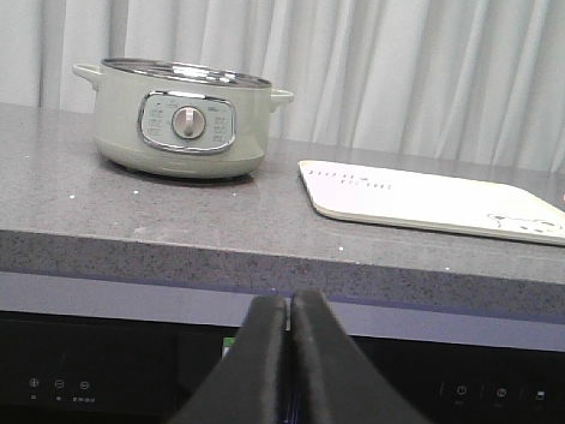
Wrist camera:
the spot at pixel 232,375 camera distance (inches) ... 3.4
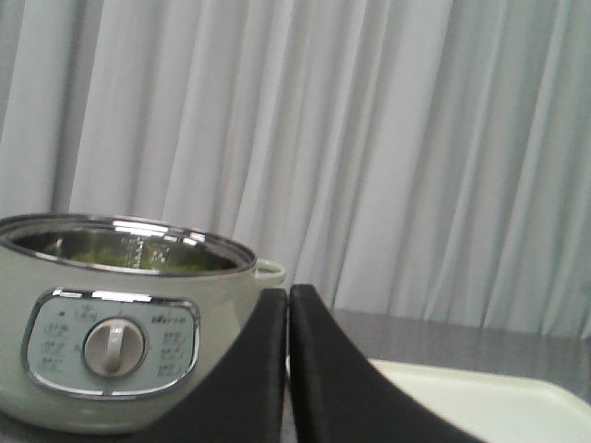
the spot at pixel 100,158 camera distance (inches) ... 29.1
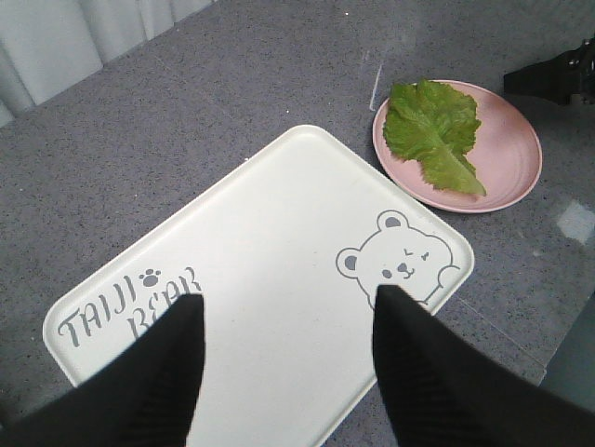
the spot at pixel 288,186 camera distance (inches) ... 21.0
